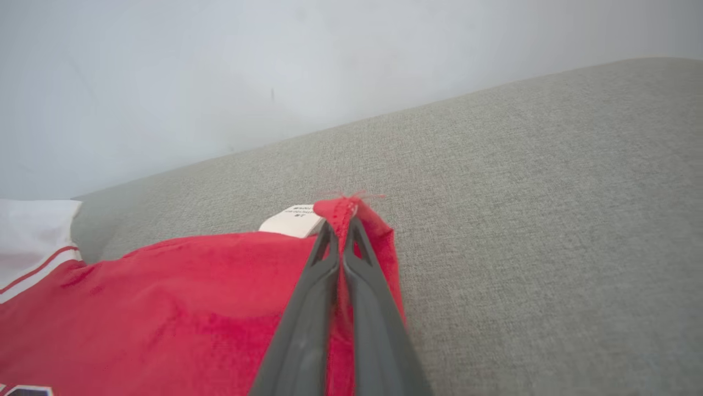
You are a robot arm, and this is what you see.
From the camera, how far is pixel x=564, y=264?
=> approximately 14.3 centimetres
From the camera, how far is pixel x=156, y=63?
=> approximately 37.1 centimetres
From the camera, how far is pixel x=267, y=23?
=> approximately 34.3 centimetres
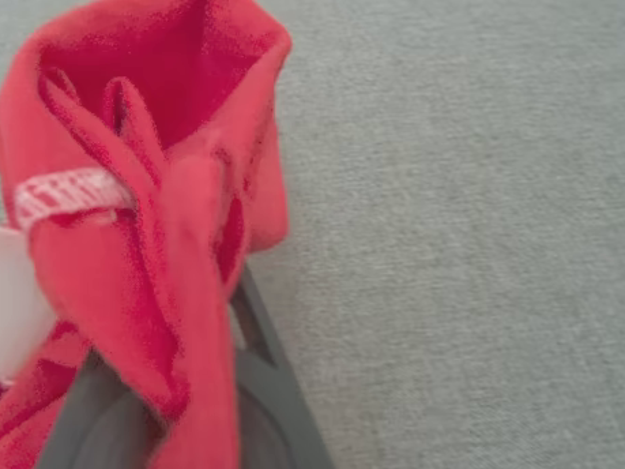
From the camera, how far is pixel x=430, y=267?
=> approximately 20.4 centimetres
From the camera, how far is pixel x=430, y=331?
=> approximately 19.2 centimetres
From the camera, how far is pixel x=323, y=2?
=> approximately 29.7 centimetres
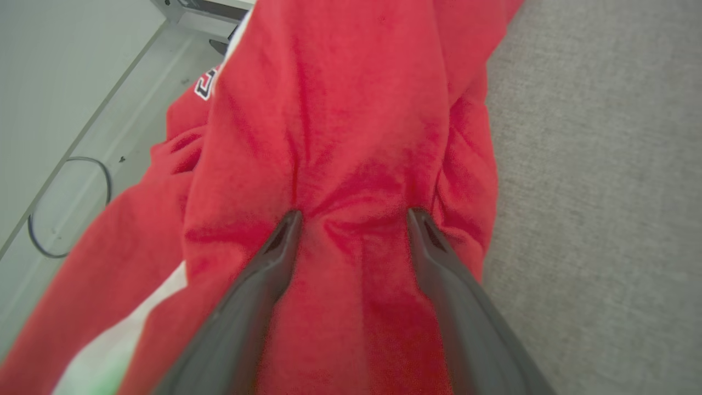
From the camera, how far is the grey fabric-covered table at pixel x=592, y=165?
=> approximately 10.1 centimetres
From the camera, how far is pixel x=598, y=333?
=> approximately 8.6 centimetres
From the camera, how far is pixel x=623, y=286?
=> approximately 8.8 centimetres
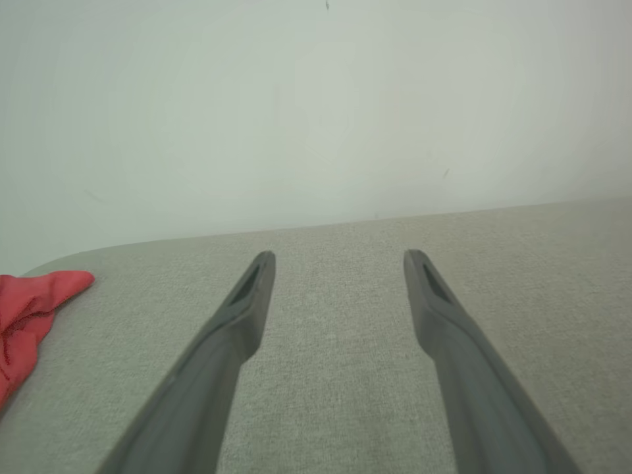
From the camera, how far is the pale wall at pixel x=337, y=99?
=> approximately 45.6 centimetres
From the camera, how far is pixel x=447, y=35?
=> approximately 41.8 centimetres
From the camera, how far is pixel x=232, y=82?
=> approximately 44.3 centimetres
